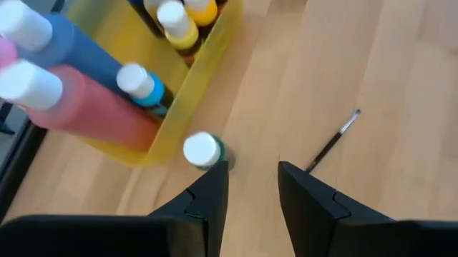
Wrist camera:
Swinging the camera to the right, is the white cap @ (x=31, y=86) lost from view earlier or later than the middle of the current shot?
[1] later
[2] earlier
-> 2
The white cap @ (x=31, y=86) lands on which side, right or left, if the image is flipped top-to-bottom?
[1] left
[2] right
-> 1
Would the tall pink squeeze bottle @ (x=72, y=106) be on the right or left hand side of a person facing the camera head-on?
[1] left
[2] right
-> 2
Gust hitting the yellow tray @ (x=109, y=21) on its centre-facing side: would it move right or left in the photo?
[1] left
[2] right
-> 1
